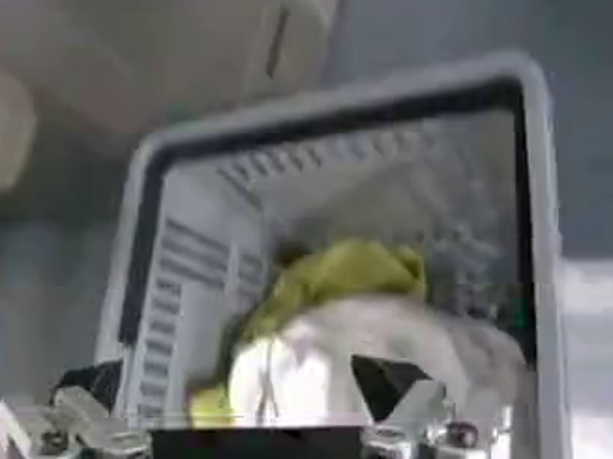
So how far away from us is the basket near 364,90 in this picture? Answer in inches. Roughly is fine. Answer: Roughly 13 in.
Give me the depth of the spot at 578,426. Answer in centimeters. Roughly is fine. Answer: About 40 cm.
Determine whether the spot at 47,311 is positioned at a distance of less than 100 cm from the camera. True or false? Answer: True
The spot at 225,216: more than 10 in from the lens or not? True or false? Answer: True
